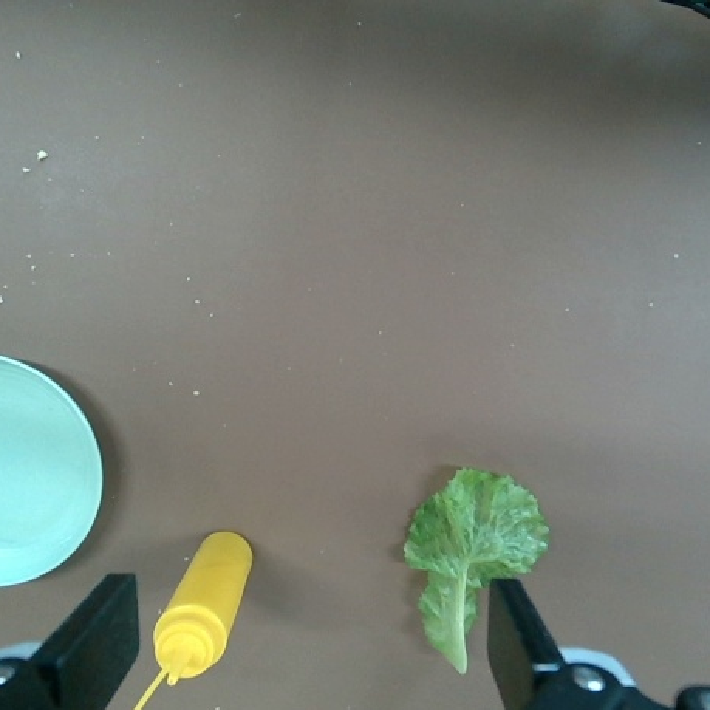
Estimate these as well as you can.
1. False or true: from the camera, it is false that the lettuce leaf is left of the yellow squeeze bottle @ (194, 625)?
True.
2. If you stood in front of the camera facing into its lens, which hand would be on the side of the lettuce leaf: left or right?
Left.
3. Suppose someone nudged the yellow squeeze bottle @ (194, 625) closer to the gripper. In the camera's view, would it shift right or left?
Right.
